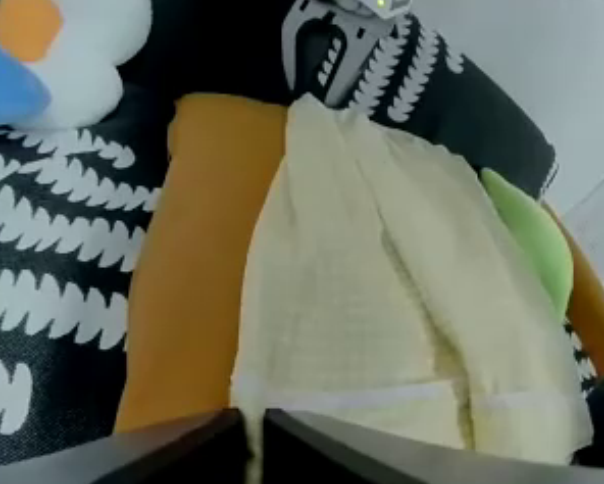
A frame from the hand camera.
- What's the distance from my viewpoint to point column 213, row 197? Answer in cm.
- About 19.5 cm.
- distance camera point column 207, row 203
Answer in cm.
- Depth: 18.9 cm.
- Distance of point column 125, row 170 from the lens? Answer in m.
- I'd estimate 0.288 m.
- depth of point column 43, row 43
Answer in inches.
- I'd say 9.5 in.
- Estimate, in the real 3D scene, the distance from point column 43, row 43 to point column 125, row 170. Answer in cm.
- 19.0 cm
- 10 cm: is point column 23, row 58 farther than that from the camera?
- yes
